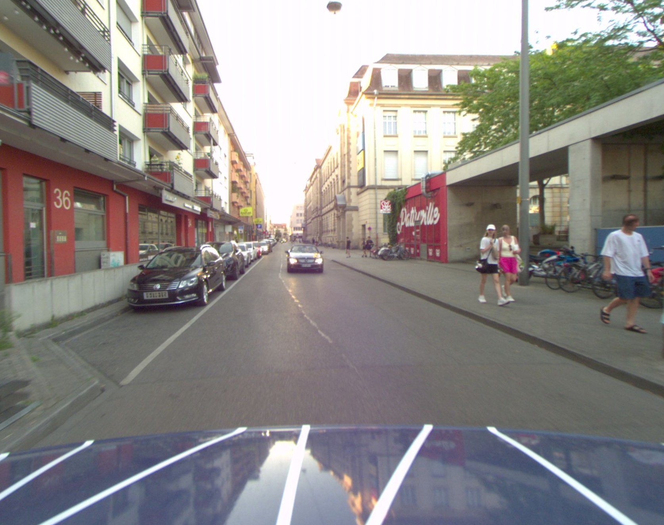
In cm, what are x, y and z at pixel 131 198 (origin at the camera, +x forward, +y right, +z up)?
(1516, -886, 281)

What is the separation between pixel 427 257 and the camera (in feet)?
75.0

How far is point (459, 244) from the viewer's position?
65.6 ft

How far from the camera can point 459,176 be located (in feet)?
60.0

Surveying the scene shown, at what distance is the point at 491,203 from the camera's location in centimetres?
2011

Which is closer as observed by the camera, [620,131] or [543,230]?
[620,131]

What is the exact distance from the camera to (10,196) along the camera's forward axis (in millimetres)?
8239

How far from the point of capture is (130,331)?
23.1ft

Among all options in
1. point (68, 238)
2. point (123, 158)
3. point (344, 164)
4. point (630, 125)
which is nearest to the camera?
point (630, 125)

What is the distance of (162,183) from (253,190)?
58.1m

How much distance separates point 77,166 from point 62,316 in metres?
5.79

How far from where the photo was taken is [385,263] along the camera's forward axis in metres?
22.4

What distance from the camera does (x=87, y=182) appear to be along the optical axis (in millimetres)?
11692

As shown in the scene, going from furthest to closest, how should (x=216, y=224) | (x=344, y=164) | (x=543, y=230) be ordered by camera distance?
1. (x=344, y=164)
2. (x=216, y=224)
3. (x=543, y=230)

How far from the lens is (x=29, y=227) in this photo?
912 cm

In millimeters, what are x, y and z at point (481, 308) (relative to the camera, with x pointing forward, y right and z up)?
(8341, 3280, -1010)

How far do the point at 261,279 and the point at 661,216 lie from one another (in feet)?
44.9

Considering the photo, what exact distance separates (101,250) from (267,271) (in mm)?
7940

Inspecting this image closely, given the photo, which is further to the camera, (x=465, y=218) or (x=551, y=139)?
(x=465, y=218)

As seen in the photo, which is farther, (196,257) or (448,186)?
(448,186)

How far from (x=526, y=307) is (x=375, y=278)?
678 cm

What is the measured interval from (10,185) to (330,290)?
8983mm

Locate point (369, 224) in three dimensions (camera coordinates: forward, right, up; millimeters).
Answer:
(40149, 4033, 4232)
